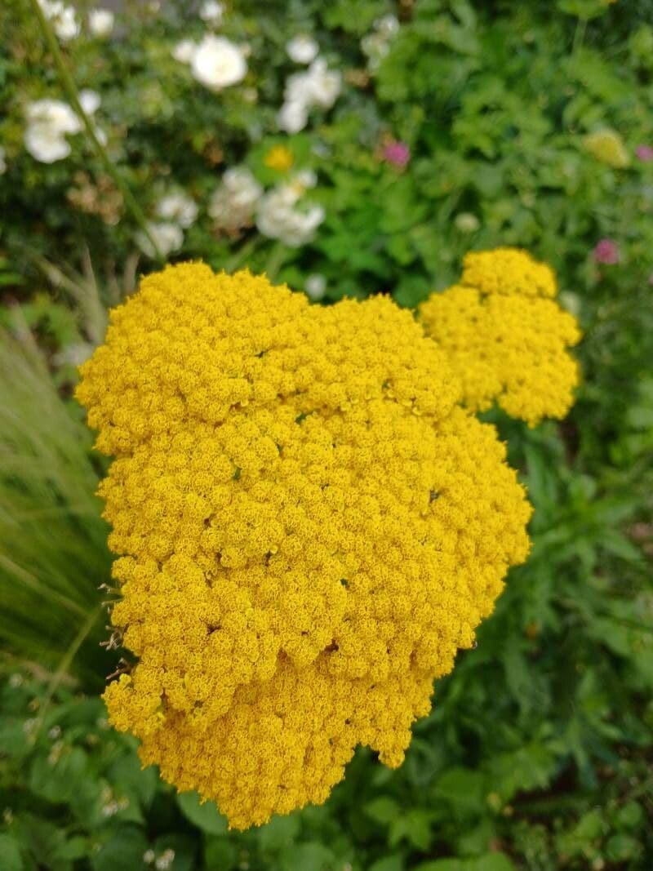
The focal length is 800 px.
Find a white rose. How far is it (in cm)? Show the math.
Position in the image: (287, 216)
Edge pixels: (259, 203), (314, 230)
Apparent size = √((314 - 259)² + (230 - 203)²) = 61 px
Actual size ≈ 5.5 cm
Distance = focal length × actual size / apparent size = 800 × 5.5 / 61 = 72.1 cm
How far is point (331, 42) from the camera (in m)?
0.803
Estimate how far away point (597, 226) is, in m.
0.716
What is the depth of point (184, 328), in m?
0.400
